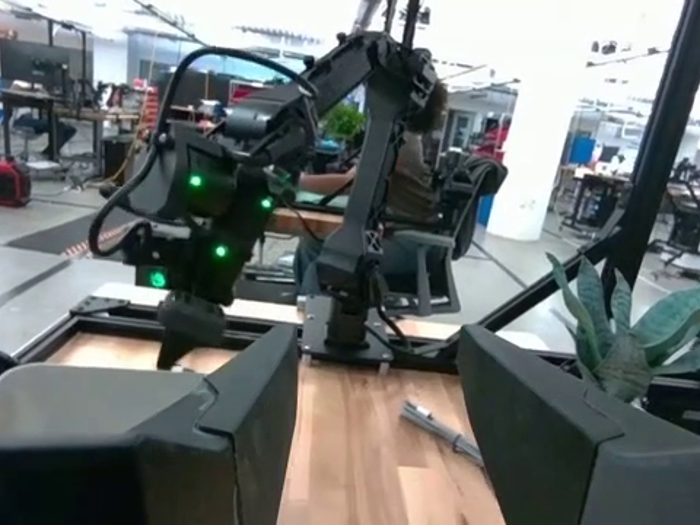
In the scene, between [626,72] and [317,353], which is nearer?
[317,353]

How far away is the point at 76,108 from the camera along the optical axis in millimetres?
4865

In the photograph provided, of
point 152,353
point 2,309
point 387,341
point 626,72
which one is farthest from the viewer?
point 626,72

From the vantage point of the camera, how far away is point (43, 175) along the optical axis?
4753mm

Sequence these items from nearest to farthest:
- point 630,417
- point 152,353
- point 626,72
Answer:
1. point 630,417
2. point 152,353
3. point 626,72

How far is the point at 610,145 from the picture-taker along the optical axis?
16.504 ft

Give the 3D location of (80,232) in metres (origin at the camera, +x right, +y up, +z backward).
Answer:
(-2.098, 0.233, -3.646)

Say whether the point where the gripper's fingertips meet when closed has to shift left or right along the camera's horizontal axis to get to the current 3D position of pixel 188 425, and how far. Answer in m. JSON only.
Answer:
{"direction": "left", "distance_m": 0.031}

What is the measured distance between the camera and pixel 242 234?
40.5 cm

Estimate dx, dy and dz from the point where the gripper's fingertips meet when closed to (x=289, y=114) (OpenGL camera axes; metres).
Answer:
(-0.062, 0.148, -0.298)

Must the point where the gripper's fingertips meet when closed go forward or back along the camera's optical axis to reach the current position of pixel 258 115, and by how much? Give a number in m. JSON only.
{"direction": "forward", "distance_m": 0.290}

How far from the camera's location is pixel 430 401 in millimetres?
594

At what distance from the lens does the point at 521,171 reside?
4.90m

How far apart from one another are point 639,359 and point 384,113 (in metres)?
0.35

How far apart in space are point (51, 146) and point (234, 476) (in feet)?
19.18

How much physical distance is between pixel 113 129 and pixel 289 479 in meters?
5.59

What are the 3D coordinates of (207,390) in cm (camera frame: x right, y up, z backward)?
(-2.2, -2.0, -7.3)

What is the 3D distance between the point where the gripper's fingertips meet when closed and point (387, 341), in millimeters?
576

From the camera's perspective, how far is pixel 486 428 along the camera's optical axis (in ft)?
0.29

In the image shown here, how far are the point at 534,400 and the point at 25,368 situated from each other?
0.45 metres

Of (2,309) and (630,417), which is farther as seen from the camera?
(2,309)

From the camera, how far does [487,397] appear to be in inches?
3.48

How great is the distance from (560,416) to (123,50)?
5.87 m

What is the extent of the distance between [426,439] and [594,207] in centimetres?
530.6

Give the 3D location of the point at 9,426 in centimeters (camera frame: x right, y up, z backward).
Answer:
(-28.7, -13.8, -39.1)

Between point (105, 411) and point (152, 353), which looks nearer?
point (105, 411)

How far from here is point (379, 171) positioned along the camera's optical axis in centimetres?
53.1
